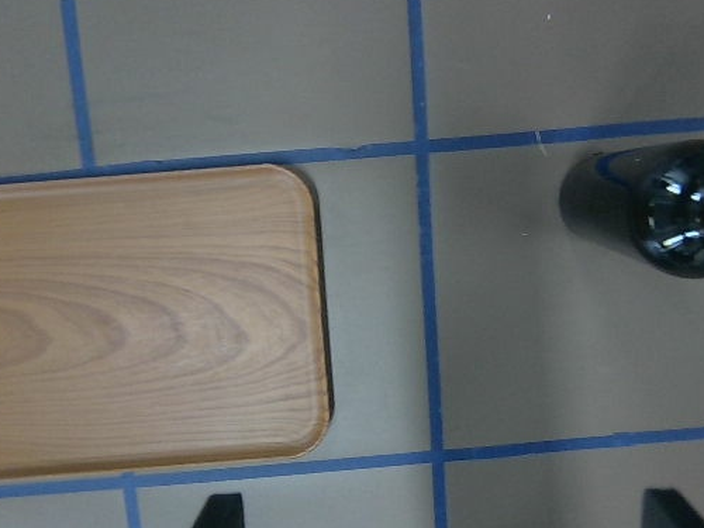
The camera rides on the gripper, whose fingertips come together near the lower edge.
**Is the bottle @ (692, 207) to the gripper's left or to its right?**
right

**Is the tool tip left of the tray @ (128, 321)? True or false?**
false

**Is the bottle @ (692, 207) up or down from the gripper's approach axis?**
up

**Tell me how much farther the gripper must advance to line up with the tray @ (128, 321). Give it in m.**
around 0.334 metres

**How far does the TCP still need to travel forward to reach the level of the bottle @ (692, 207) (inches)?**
around 6.7 inches

